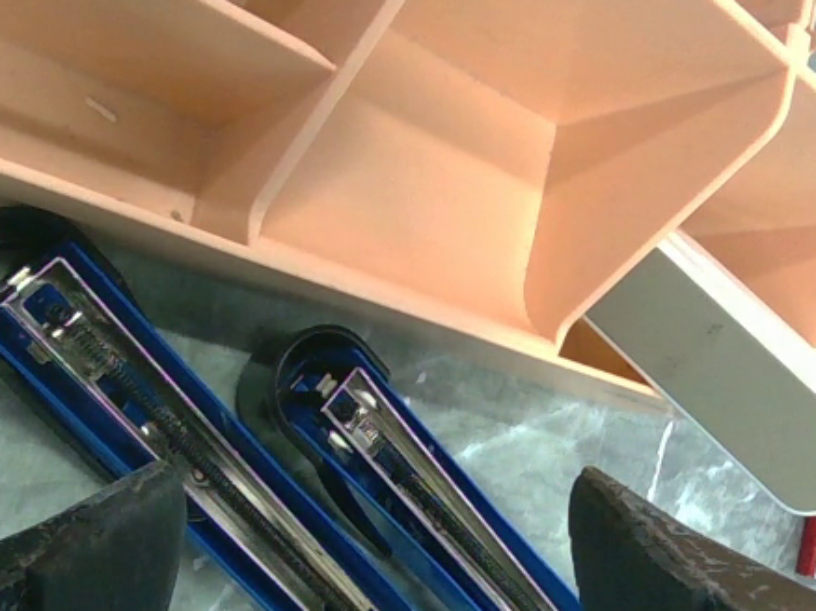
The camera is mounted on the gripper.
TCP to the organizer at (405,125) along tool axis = 3.0 inches
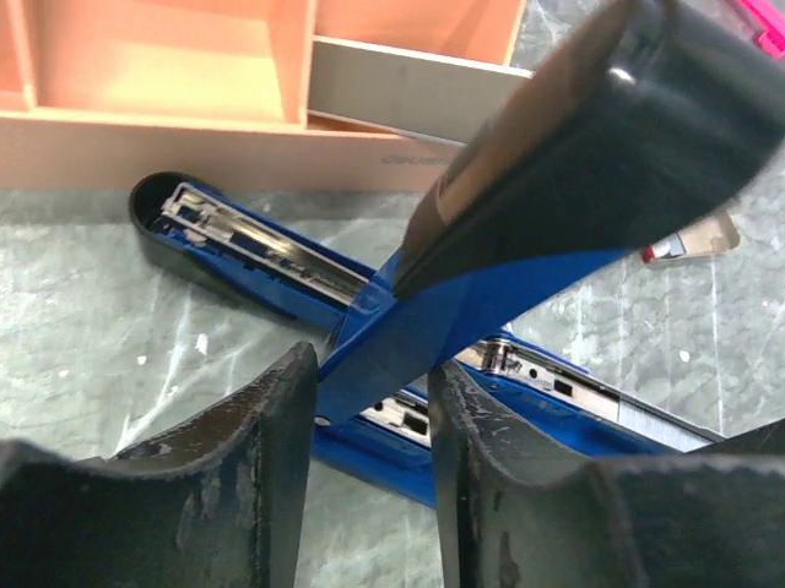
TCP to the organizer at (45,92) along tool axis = 2.7 inches
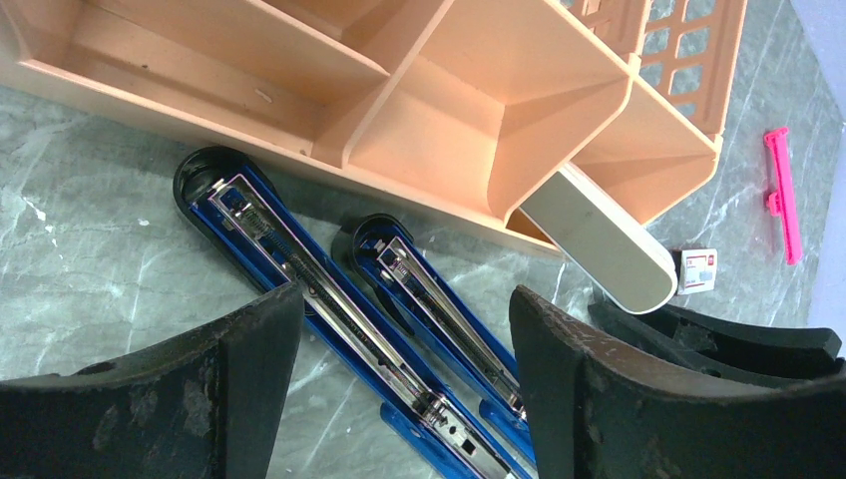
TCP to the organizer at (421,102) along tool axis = 3.0 inches
